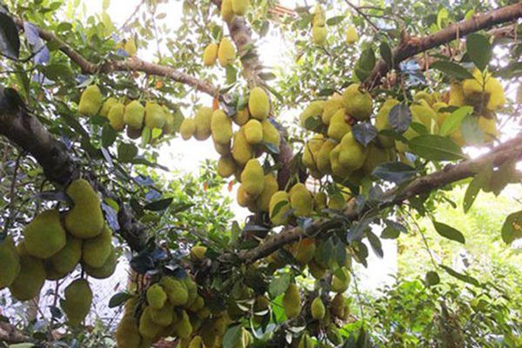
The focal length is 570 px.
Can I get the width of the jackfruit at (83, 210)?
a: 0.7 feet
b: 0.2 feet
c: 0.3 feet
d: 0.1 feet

a

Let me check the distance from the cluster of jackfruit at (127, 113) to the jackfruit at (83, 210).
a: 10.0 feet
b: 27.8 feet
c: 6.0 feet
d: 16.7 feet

c

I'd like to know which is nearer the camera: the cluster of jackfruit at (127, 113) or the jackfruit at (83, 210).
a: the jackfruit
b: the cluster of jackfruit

a

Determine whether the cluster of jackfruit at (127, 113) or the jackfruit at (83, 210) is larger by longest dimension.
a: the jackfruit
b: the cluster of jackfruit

b

